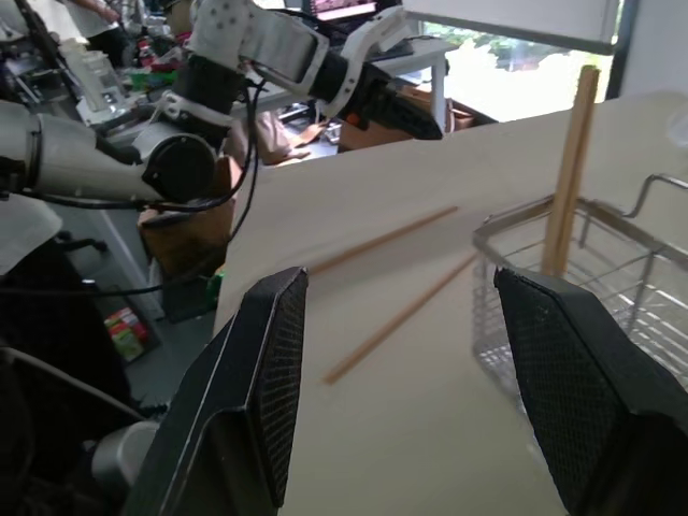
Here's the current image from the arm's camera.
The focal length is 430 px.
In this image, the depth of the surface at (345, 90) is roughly 0.395 m.
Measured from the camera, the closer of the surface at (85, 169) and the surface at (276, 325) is the surface at (276, 325).
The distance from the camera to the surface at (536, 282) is 0.083 m.
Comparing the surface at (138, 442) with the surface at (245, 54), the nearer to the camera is the surface at (245, 54).
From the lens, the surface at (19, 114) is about 0.330 m away.
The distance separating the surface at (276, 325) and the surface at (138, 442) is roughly 0.481 m.
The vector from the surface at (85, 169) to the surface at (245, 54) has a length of 0.168 m.
